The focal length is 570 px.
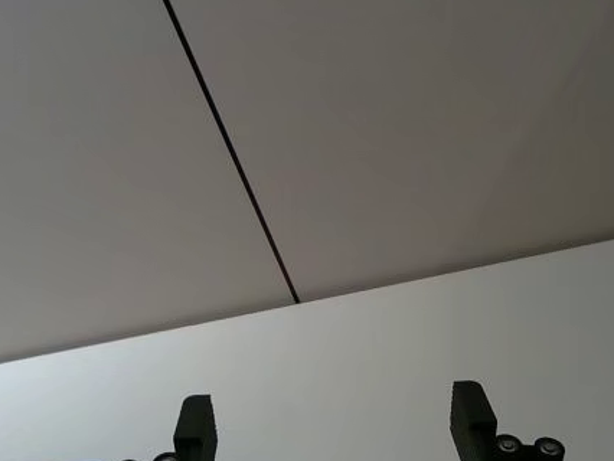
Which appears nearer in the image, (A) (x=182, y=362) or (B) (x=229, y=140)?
(B) (x=229, y=140)

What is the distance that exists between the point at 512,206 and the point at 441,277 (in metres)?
0.086

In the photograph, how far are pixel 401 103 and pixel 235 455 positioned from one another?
0.936 ft

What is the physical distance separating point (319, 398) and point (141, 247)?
0.215 meters

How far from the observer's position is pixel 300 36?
15.77 inches

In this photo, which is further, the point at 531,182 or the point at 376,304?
the point at 376,304

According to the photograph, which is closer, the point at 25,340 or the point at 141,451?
the point at 141,451

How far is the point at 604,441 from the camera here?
32.8 centimetres

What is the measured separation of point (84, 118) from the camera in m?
0.453

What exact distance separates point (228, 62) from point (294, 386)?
0.251 meters

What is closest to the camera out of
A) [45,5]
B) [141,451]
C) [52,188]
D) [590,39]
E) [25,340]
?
[590,39]

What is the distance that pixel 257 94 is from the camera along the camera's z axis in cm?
42.6

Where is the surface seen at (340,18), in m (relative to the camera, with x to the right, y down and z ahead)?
(0.023, -0.143, 0.390)

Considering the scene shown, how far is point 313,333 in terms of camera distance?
487 millimetres

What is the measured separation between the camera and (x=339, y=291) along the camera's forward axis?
1.713 feet

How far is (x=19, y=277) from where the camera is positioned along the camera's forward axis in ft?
1.813

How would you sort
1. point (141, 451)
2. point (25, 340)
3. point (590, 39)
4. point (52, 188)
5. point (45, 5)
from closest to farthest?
point (590, 39), point (45, 5), point (141, 451), point (52, 188), point (25, 340)

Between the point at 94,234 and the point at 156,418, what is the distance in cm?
17.4

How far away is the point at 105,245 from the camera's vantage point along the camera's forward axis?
52.0cm

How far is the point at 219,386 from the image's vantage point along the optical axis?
18.53 inches

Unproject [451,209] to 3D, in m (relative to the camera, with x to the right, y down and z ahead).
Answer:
(0.118, -0.017, 0.461)

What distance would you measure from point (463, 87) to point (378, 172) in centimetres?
9.0

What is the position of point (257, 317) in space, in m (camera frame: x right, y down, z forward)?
(-0.046, 0.082, 0.528)
